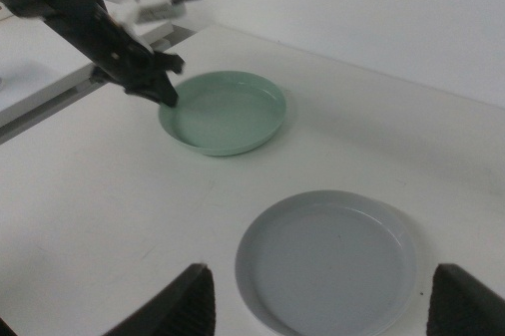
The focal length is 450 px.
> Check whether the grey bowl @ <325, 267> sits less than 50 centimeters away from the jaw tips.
Yes
